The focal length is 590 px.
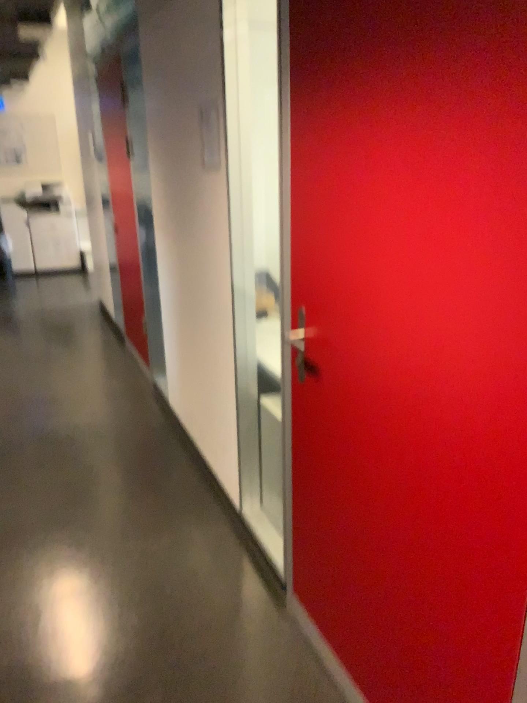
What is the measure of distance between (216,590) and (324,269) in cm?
128

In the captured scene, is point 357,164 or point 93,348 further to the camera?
point 93,348

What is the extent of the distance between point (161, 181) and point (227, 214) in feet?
2.49

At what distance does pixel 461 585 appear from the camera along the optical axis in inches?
46.6

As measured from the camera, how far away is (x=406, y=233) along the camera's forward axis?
1.17m

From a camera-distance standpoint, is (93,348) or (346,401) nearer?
(346,401)

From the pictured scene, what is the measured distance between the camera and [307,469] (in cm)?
184

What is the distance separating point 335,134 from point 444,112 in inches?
14.7

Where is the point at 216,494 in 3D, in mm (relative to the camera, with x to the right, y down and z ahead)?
(-208, 687, 2691)

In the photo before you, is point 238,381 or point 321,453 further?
point 238,381

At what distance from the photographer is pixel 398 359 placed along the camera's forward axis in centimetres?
127

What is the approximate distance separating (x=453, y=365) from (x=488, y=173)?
351 mm

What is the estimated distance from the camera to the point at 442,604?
1.26 m

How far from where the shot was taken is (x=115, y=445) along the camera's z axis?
124 inches

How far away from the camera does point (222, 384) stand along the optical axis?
2479 millimetres

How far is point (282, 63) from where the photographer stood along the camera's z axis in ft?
6.08

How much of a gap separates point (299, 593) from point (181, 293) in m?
1.45

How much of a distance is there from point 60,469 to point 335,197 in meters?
2.16

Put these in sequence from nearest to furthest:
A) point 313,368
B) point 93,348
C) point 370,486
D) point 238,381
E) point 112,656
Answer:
point 370,486, point 313,368, point 112,656, point 238,381, point 93,348

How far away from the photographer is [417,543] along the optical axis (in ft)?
4.31

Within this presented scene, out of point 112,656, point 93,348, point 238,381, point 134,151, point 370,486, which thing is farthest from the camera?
point 93,348

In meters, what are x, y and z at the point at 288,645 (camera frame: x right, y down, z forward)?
(0.08, 0.97, 1.90)

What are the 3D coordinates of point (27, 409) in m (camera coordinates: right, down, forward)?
(-1.43, 0.40, 3.60)
